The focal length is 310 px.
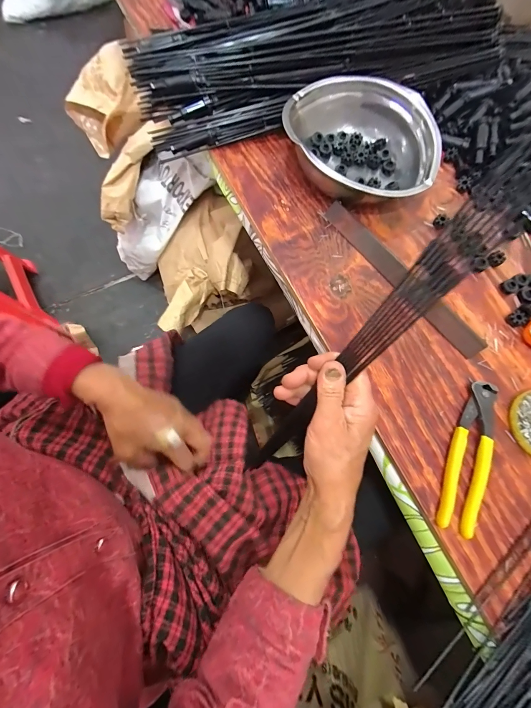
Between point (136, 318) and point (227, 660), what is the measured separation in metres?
1.129

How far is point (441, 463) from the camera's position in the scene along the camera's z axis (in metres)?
0.337

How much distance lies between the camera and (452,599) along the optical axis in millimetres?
330

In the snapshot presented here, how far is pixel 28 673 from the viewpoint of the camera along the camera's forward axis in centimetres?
16.3

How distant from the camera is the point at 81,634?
0.197 meters

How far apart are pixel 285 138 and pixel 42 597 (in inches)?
23.30

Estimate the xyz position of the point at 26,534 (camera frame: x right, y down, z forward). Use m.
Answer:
(-0.163, 0.123, 0.209)

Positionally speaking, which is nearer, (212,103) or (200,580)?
(200,580)

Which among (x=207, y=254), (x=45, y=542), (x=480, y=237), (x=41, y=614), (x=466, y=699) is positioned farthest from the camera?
(x=207, y=254)

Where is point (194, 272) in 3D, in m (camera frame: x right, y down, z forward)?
(-0.202, -0.232, 0.870)

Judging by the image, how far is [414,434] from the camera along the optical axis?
349 mm

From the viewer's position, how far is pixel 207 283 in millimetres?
869

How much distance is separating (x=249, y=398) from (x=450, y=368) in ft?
2.639

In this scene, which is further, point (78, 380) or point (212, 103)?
point (212, 103)

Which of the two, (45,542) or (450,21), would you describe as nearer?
(45,542)

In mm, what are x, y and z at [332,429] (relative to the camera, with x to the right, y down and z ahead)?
(57, 65, 264)

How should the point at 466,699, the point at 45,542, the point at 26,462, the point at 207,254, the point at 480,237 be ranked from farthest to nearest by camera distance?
1. the point at 207,254
2. the point at 480,237
3. the point at 466,699
4. the point at 26,462
5. the point at 45,542

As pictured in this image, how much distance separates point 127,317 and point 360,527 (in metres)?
1.099

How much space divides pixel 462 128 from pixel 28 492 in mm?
701

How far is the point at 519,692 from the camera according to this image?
27.9cm

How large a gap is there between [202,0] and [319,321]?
2.150 feet

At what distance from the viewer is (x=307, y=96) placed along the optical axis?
0.441m

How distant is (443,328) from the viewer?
15.18 inches
